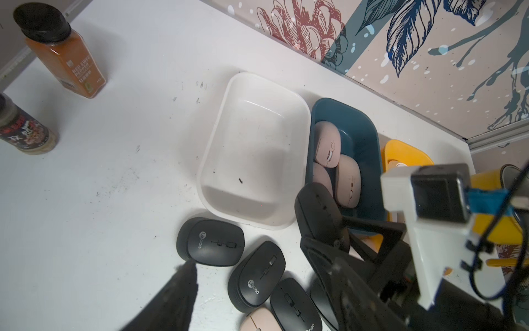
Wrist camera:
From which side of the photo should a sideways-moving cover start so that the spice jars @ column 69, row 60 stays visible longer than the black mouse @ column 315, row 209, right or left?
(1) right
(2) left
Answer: 1
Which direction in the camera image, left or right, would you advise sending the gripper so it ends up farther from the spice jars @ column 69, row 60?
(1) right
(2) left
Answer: 1
